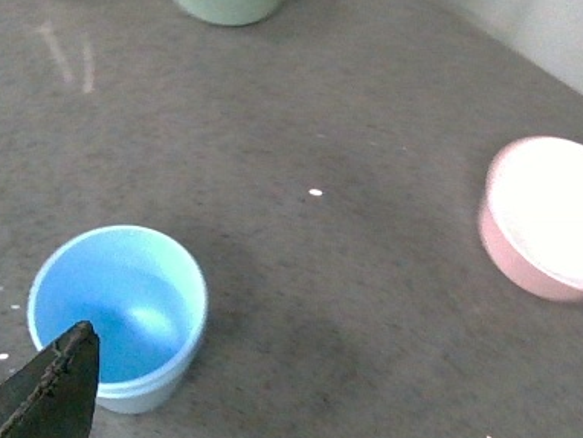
does the point at (246,6) sit closer to the lens than the point at (38,287) does
Write 1 for yes and 0 for no.
0

Depth to the point at (264,437), please. Round it. Write numbers in words.
Fourteen inches

closest to cam between the point at (487,49) and the point at (512,162)?
The point at (512,162)

Could you estimate how far the point at (312,261) is from the camera? Round it. Write numbers in words.
Sixteen inches

I want to know how far the point at (277,130) is from the camera. Round it. Write numbers in words.
Eighteen inches

